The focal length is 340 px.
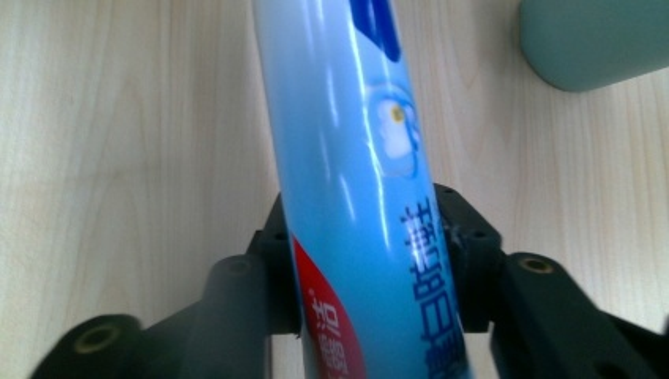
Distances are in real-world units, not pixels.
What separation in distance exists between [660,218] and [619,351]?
22.0 cm

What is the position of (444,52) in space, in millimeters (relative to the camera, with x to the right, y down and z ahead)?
(60, -74, 185)

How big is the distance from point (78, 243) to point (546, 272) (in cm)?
16.0

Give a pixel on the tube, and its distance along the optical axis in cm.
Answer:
[347,135], 6.7 cm

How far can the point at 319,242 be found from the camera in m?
0.068

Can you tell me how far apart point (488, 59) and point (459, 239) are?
0.502 ft

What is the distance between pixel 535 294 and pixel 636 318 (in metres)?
0.196

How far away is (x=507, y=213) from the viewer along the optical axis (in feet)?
0.599

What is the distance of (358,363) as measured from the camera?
6.6 centimetres

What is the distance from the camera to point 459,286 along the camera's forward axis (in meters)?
0.078

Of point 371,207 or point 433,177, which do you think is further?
point 433,177

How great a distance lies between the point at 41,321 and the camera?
0.427 ft

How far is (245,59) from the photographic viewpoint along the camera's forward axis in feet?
0.528

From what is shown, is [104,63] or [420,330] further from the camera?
[104,63]

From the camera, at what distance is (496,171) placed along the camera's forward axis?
18.4cm

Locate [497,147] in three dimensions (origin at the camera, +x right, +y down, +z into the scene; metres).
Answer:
(0.089, -0.023, 0.186)

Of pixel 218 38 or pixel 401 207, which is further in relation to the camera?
pixel 218 38

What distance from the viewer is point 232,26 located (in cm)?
16.2
